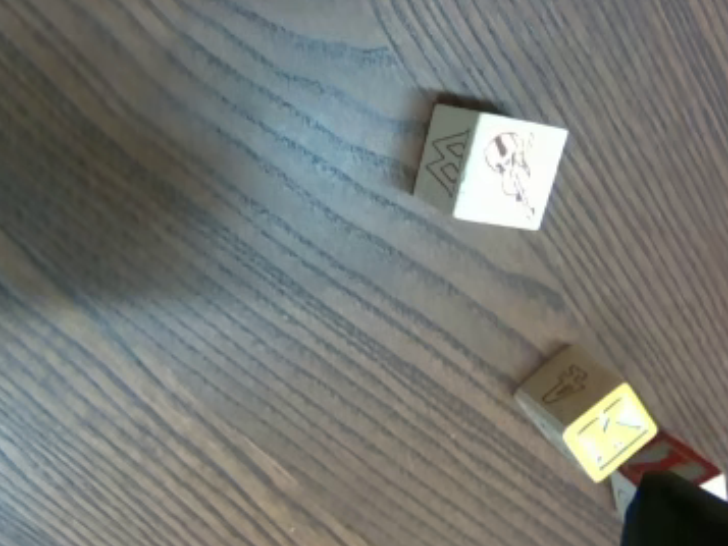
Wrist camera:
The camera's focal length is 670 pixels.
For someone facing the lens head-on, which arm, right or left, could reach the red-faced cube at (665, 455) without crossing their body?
Left.
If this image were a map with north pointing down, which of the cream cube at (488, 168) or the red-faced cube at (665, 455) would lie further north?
The red-faced cube.
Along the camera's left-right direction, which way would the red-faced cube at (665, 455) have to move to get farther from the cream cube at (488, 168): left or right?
Right.
